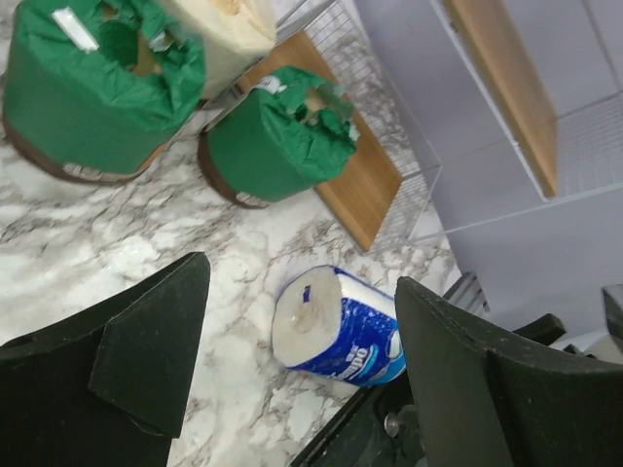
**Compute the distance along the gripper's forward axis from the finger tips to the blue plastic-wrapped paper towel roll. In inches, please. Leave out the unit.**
3.1

